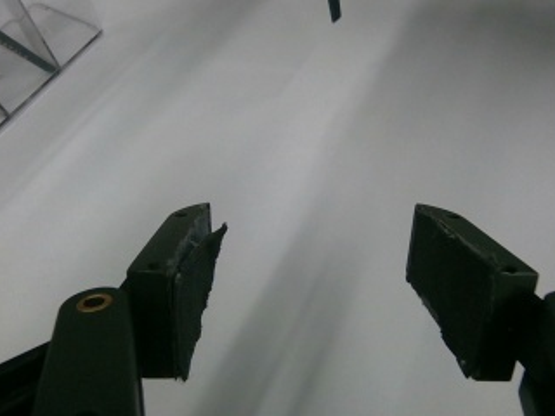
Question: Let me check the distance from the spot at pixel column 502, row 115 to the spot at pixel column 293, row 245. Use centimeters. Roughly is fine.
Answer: 15

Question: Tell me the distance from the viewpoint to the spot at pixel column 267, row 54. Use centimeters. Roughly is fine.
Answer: 24

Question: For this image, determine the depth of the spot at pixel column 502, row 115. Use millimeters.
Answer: 227

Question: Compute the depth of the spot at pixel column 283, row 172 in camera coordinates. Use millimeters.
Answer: 203

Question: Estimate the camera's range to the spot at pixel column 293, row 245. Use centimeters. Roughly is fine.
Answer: 19

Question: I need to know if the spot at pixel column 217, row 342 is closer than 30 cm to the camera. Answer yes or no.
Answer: Yes

